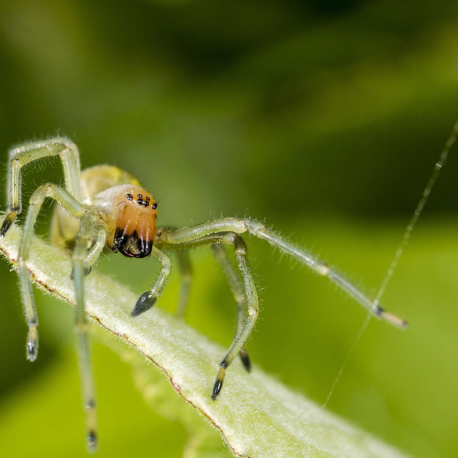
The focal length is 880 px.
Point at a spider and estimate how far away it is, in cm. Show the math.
Pixel: (137, 236)
Opposite edges: (9, 204), (406, 326)
Size in the image = √((406 - 9)² + (326 - 204)²) = 415 px
True size ≈ 2.0 cm
Depth = focal length × true size / size in the image = 880 × 2.0 / 415 = 4.2 cm
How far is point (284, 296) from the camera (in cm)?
4.8
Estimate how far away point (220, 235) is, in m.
0.042
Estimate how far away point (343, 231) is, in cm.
5.2
